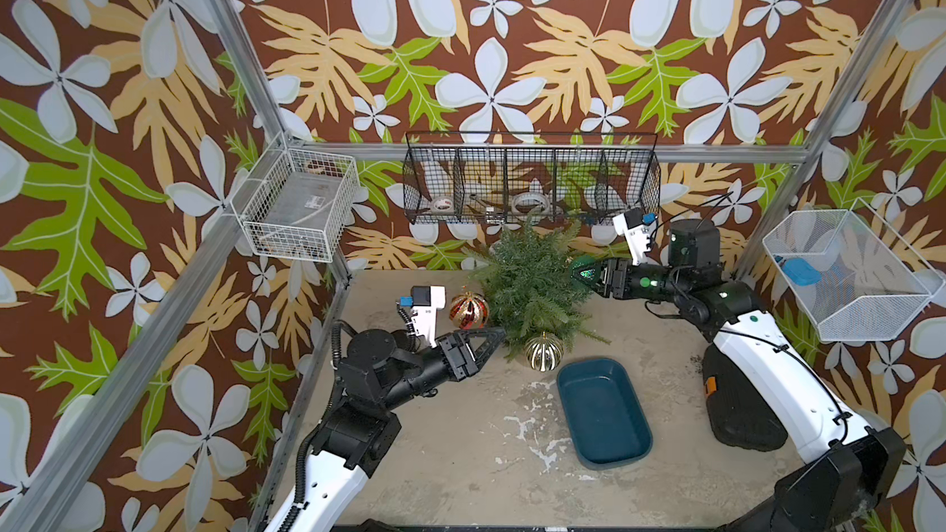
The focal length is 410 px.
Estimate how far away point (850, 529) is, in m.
0.850
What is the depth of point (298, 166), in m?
0.952
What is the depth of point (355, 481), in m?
0.481
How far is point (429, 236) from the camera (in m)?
1.175
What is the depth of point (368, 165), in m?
0.999
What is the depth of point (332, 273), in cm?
122.9
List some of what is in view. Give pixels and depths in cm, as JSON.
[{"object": "gold ribbed ornament", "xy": [543, 353], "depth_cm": 75.4}, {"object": "blue object in mesh basket", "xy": [802, 272], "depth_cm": 87.7}, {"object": "white mesh basket", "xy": [855, 284], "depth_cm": 83.1}, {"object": "white wire basket", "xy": [293, 200], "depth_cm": 87.6}, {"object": "teal plastic tray", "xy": [608, 425], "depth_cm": 92.1}, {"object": "black wire basket", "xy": [508, 177], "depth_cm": 99.0}]
